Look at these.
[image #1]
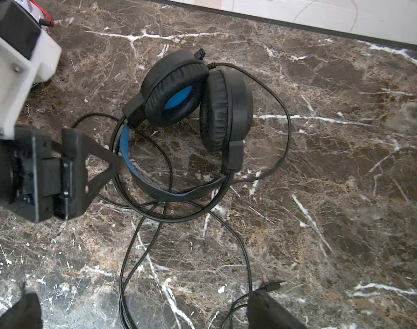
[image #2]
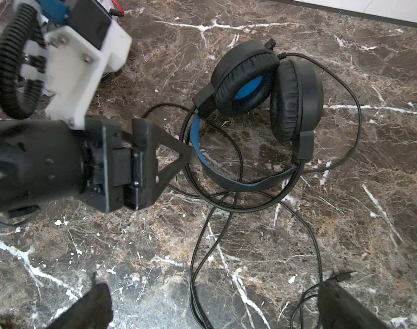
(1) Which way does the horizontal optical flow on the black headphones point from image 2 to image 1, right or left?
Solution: left
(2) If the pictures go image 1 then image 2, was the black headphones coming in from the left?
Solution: yes
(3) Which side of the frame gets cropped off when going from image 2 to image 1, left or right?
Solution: left
